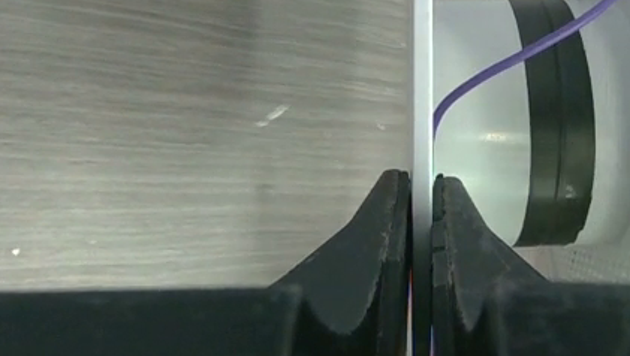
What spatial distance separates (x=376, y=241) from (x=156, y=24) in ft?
1.062

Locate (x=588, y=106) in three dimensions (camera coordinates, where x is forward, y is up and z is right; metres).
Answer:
(0.160, 0.018, 0.072)

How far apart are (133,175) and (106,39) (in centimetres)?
7.9

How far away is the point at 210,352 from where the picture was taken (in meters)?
0.034

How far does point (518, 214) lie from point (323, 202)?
294 mm

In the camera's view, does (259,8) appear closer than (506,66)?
No

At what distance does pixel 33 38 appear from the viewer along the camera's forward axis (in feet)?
1.204

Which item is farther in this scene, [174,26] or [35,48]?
[174,26]

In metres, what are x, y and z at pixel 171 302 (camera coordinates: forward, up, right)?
(0.036, -0.006, -0.007)

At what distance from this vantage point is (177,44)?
399 mm

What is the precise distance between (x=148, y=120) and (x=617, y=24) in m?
0.294

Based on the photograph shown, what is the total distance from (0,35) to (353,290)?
33.5 centimetres

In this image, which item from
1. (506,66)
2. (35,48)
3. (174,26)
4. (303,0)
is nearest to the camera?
(506,66)

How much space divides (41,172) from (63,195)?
0.055 ft

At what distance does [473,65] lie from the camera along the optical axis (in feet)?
0.538

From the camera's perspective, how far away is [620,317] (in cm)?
3.1

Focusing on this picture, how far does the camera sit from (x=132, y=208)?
0.402 meters

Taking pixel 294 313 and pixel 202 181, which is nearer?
pixel 294 313

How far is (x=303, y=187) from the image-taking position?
448 mm

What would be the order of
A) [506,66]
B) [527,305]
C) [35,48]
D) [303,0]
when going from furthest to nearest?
[303,0] > [35,48] > [506,66] > [527,305]

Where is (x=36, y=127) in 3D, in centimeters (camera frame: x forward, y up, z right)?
(37.4, 2.8, -14.6)

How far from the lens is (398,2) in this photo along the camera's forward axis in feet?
1.511

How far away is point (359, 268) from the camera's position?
0.091 m
